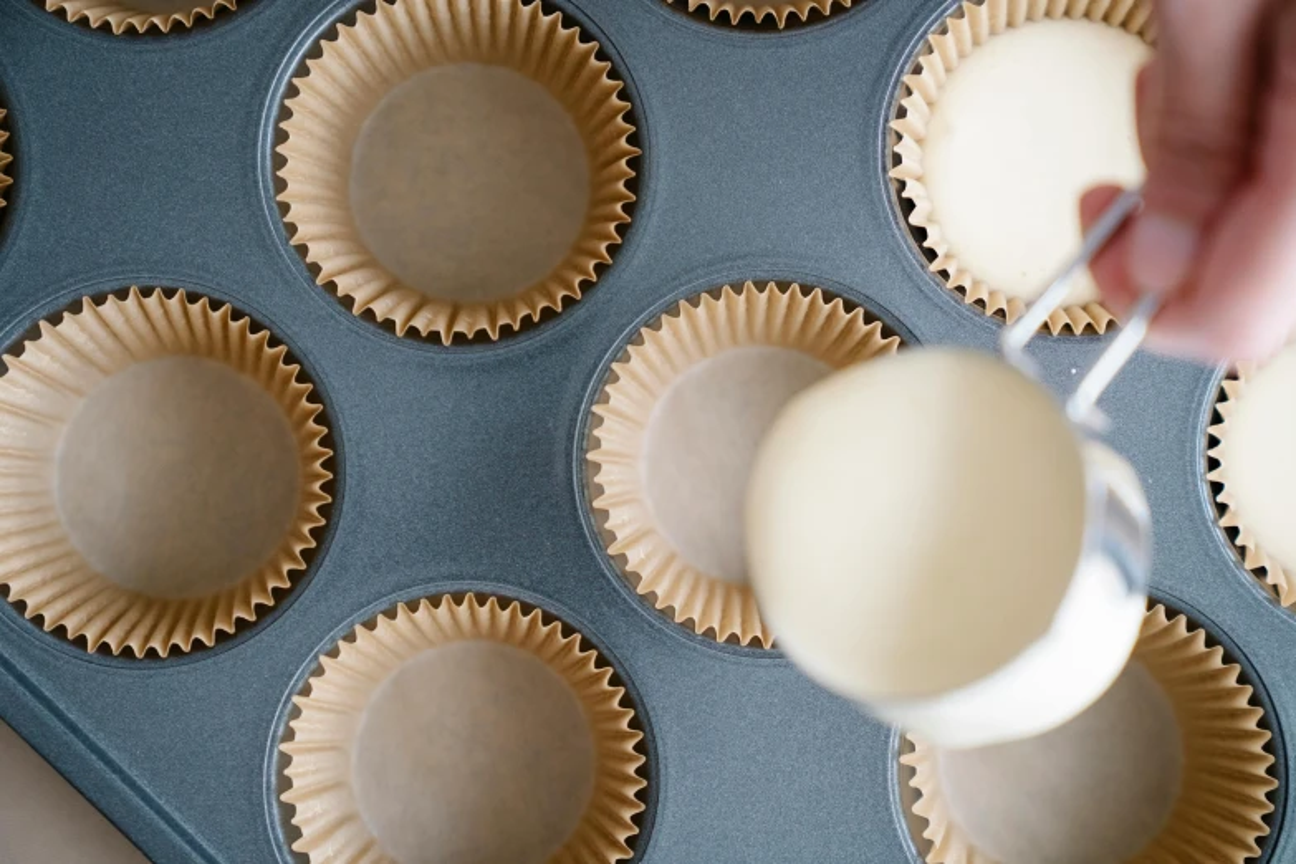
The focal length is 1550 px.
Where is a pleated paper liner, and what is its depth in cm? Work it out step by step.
Position in the image: (638, 434)
Edges: (644, 593), (770, 285)
Size in pixels = sqrt((770 - 644)**2 + (593 - 285)**2) = 333 px
Physical size ~ 6.6 cm
Depth = focal length * physical size / size in pixels = 1550 * 6.6 / 333 = 30.7 cm
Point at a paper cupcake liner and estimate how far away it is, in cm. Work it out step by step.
Position in the image: (1209, 760)
Edges: (927, 823), (1268, 734)
Size in pixels = sqrt((1268 - 927)**2 + (823 - 734)**2) = 352 px
Physical size ~ 6.8 cm
Depth = focal length * physical size / size in pixels = 1550 * 6.8 / 352 = 29.9 cm
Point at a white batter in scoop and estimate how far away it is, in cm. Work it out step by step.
Position in the image: (936, 548)
Edges: (813, 389), (1065, 717)
Size in pixels = sqrt((1065 - 813)**2 + (717 - 389)**2) = 414 px
Physical size ~ 5.6 cm
Depth = focal length * physical size / size in pixels = 1550 * 5.6 / 414 = 21.0 cm
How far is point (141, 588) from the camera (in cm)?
31.5
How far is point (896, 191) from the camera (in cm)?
29.3
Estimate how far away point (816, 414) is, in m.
0.21
